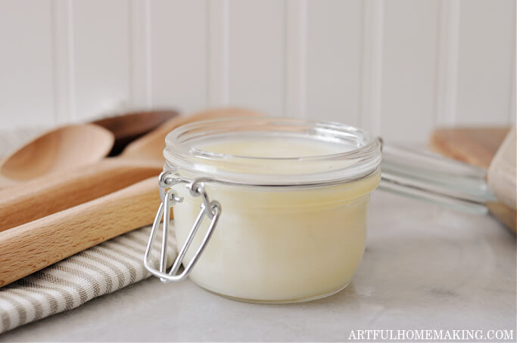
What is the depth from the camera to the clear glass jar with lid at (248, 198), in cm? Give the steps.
Opposite edges: (159, 180), (380, 180)
True size parallel to the image plane ≈ 8.7 cm
Size in pixels = 380 - 159 = 221 px
Focal length ≈ 1220 px
Distance = focal length × true size / size in pixels = 1220 × 8.7 / 221 = 48.0 cm
